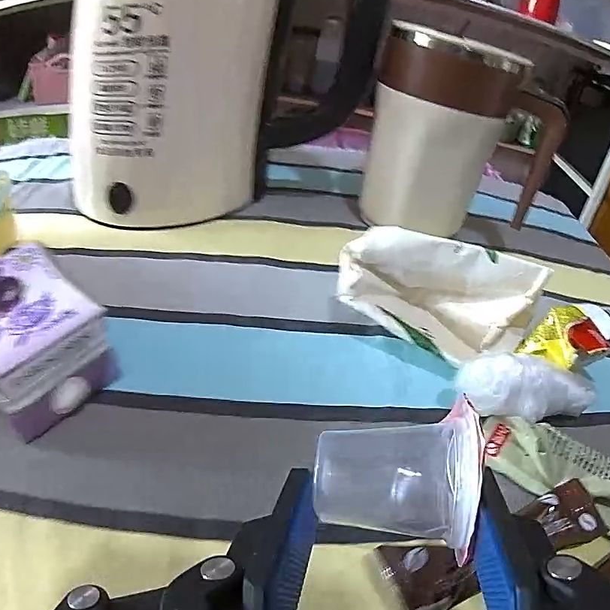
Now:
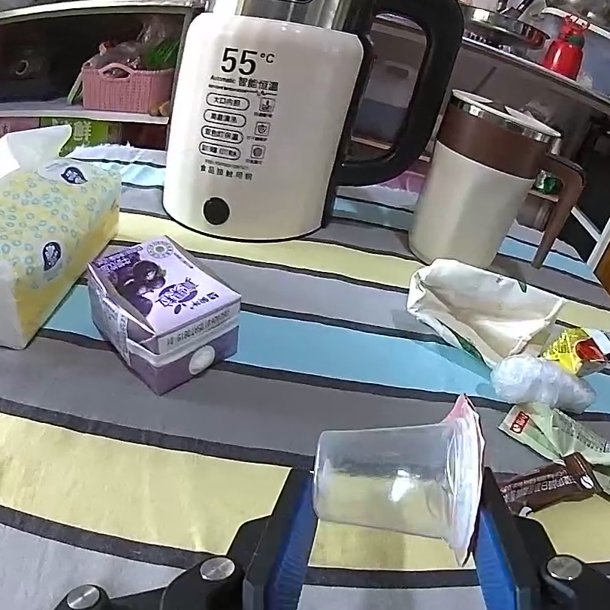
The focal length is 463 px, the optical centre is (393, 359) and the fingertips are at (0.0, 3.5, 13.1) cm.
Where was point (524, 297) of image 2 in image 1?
[494, 270]
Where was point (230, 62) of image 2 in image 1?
[112, 22]
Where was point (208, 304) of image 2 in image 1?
[61, 327]
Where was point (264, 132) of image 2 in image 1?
[159, 97]
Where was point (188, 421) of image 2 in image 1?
[55, 479]
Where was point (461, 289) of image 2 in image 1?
[409, 265]
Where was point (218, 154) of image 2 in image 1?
[113, 131]
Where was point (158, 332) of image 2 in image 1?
[0, 371]
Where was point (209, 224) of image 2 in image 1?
[115, 215]
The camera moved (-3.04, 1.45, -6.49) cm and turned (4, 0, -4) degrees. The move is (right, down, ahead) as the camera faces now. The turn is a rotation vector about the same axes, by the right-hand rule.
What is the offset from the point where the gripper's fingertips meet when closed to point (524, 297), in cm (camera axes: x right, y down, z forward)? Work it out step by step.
Match in image 1: (494, 270)
Lens distortion: too large to triangulate
Estimated depth ≈ 26.6 cm
Right of the camera ≈ 7.8 cm
Down from the camera ≈ -3.6 cm
From the fingertips = (right, down, depth) − fingertips = (7.8, -3.6, 26.6) − (0.0, 3.5, 13.1) = (7.8, -7.1, 13.5) cm
Between the fingers? no
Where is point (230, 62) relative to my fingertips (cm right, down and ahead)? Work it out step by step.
Match in image 1: (112, 22)
Lens distortion: too large to triangulate
Estimated depth ≈ 23.6 cm
Right of the camera ≈ -10.3 cm
Down from the camera ≈ -18.8 cm
From the fingertips = (right, down, depth) − fingertips = (-10.3, -18.8, 23.6) − (0.0, 3.5, 13.1) = (-10.3, -22.3, 10.5) cm
Between the fingers? no
